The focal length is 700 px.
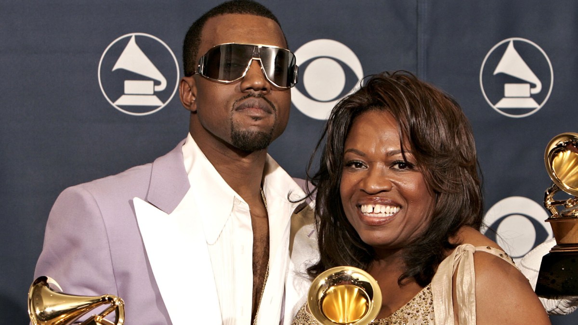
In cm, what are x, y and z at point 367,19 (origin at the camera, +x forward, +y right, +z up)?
(326, 36, 66)

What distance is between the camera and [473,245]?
6.59 ft

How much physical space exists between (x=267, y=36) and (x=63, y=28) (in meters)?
1.00

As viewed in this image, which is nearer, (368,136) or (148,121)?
(368,136)

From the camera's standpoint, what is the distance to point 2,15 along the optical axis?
3023 millimetres

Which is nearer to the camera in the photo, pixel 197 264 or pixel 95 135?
pixel 197 264

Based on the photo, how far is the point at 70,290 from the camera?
2.25 m

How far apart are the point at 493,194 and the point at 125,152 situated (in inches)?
67.1

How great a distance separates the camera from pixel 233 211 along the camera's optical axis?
262 cm

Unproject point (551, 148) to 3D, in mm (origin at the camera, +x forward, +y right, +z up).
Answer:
(2041, 763, 41)

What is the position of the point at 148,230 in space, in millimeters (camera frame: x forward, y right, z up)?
(2354, -470, -229)

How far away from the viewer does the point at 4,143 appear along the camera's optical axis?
3.03 m

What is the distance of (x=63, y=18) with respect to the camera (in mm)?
3062

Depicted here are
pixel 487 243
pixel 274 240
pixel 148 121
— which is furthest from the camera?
pixel 148 121

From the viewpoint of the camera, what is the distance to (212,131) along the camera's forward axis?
263 centimetres

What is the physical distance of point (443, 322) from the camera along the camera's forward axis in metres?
1.91

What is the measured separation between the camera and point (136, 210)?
2369 mm

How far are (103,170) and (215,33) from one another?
0.88 m

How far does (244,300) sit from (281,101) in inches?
29.0

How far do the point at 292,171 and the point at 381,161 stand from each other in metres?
1.17

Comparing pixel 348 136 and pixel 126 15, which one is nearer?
pixel 348 136

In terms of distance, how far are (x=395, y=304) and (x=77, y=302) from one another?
0.98 m

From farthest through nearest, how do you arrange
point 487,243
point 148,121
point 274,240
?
point 148,121 > point 274,240 > point 487,243
